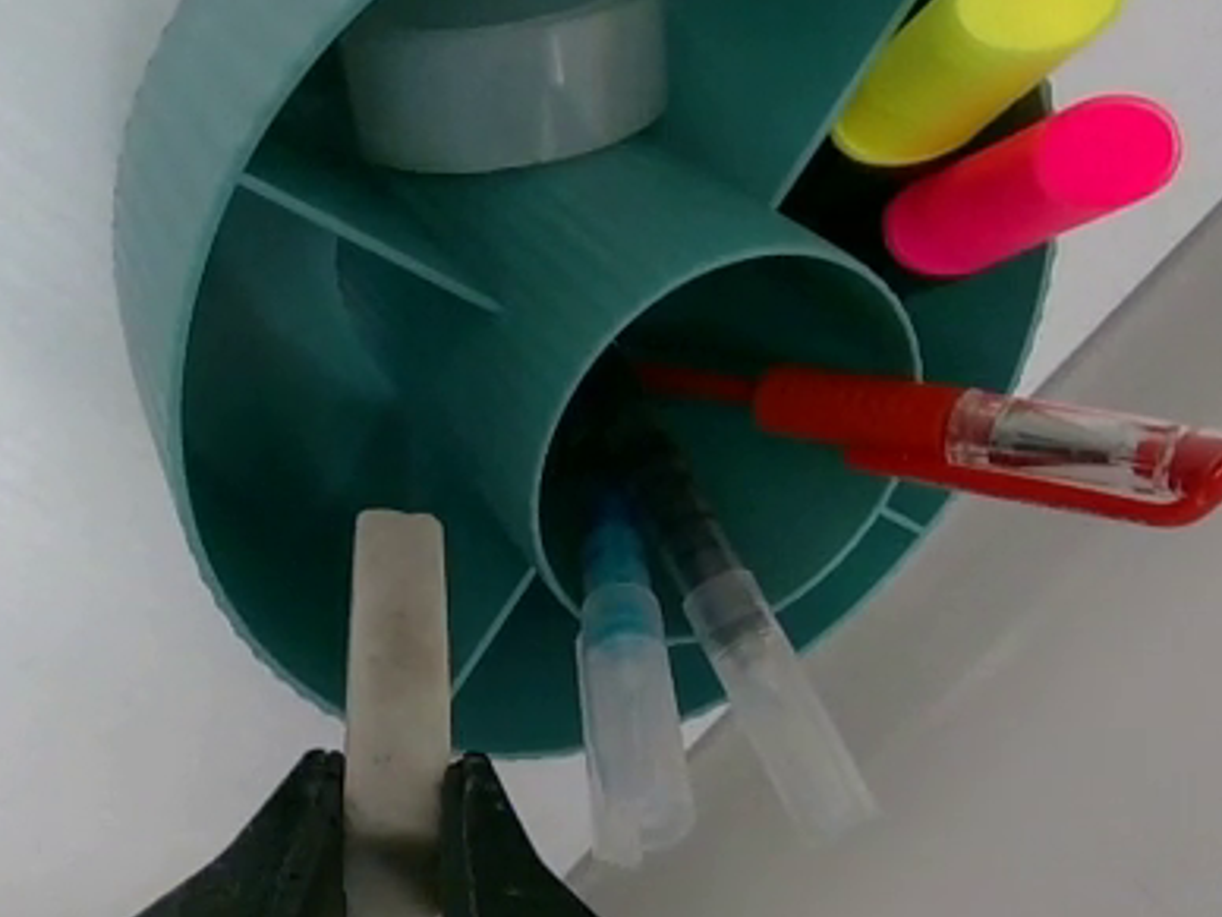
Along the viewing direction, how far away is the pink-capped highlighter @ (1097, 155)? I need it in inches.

6.6

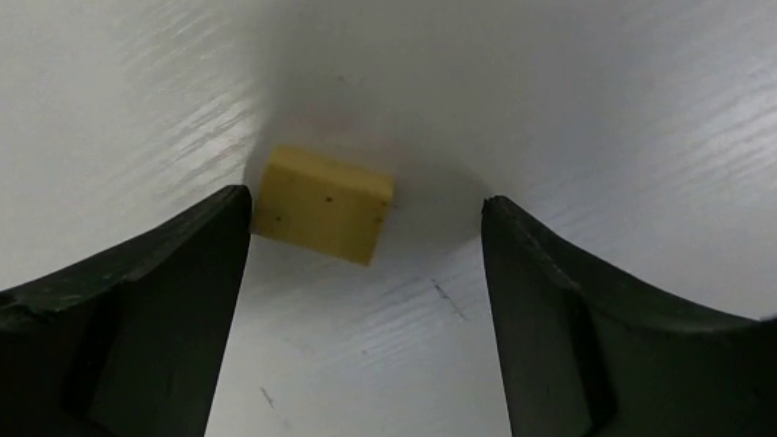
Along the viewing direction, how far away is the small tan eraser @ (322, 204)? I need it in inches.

5.6

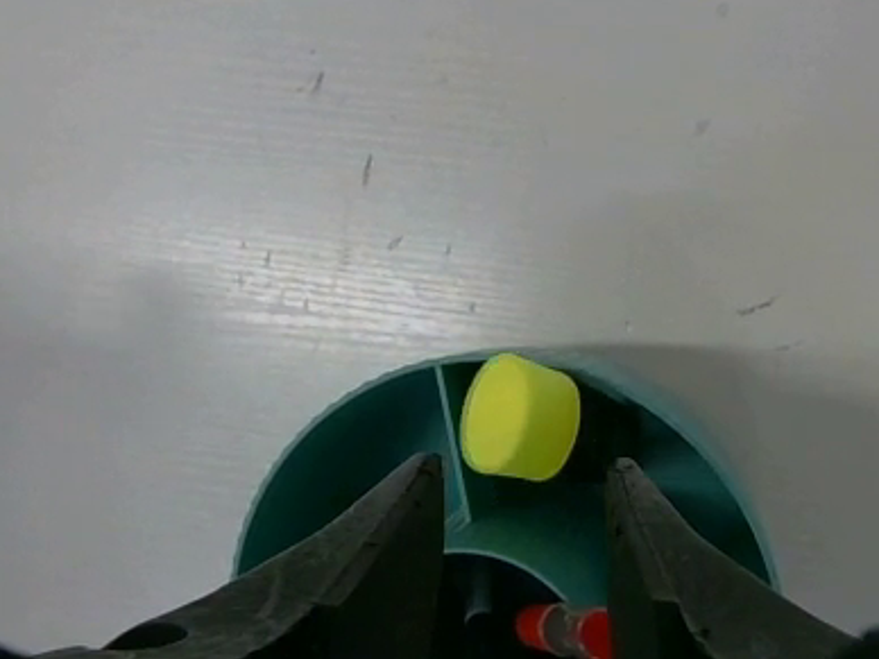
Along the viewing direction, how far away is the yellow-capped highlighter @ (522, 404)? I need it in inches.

8.1

